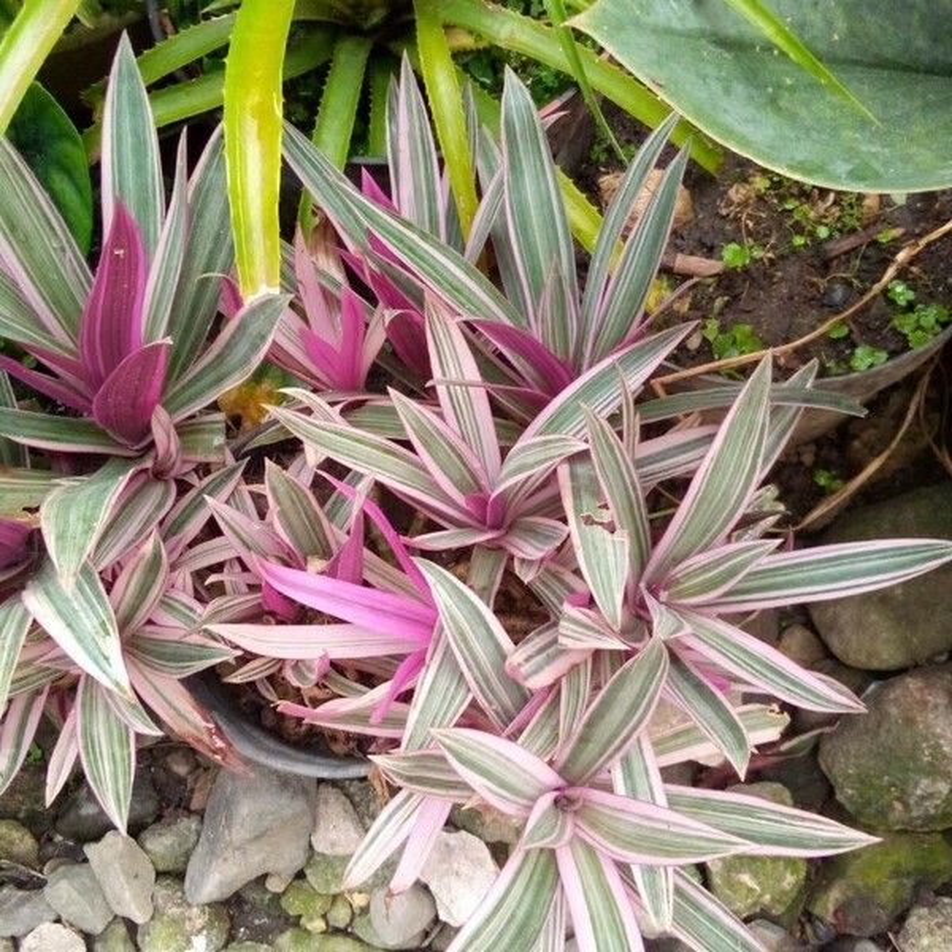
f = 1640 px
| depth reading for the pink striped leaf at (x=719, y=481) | 1.10 m |
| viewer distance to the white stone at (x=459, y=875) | 1.36 m |
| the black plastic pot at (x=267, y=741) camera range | 1.26 m |
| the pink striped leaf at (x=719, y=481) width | 0.04 m |
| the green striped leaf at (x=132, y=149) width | 0.04 m |
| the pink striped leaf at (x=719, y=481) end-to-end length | 0.17 m |
